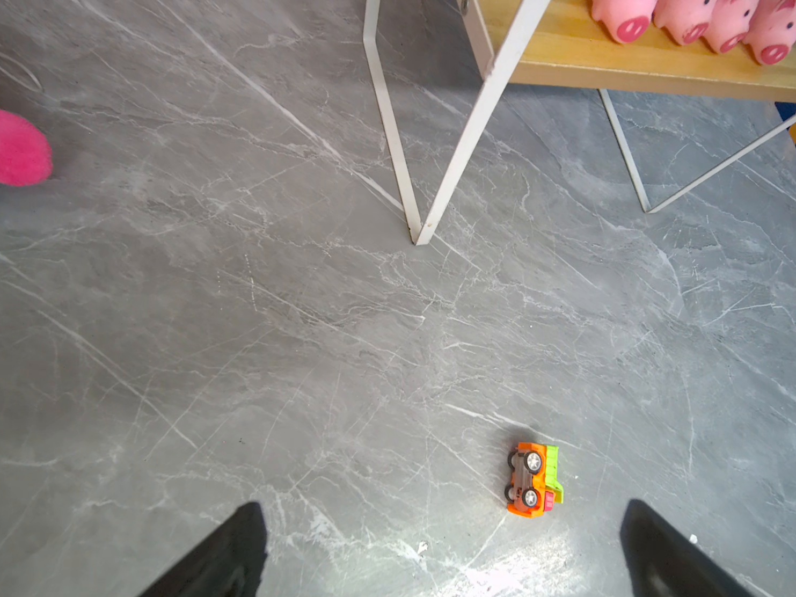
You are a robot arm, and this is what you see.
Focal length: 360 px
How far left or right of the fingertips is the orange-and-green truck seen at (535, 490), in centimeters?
right: 6.2 centimeters
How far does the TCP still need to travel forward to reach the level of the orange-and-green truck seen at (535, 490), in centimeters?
11.3 centimeters
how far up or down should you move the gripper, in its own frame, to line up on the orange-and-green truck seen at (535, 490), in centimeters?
down: 12.9 centimeters
